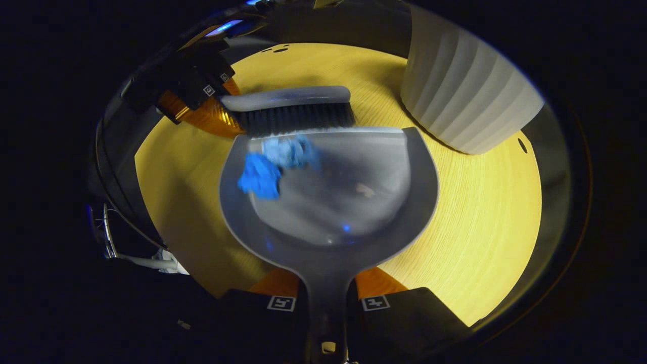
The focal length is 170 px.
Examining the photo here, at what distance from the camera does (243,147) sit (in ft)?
0.60

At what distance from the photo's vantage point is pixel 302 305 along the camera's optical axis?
2.67 inches

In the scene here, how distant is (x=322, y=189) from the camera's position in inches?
7.10

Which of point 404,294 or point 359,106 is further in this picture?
point 359,106

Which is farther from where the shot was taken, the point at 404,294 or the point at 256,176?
the point at 256,176

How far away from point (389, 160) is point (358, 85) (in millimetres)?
186

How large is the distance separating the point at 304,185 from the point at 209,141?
20.4 cm

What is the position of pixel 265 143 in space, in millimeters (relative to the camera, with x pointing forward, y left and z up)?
(189, 74, 61)

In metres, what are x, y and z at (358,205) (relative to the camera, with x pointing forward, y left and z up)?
(0.173, -0.037, -0.024)

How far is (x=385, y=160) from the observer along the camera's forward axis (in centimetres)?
18.0

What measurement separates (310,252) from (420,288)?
4.37 inches

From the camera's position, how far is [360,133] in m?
0.18

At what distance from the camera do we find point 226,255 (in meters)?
0.17

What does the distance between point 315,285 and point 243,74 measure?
1.758ft

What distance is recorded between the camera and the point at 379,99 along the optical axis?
0.736ft

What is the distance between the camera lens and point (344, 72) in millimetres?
262

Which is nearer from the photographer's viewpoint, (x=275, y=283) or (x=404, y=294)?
(x=404, y=294)

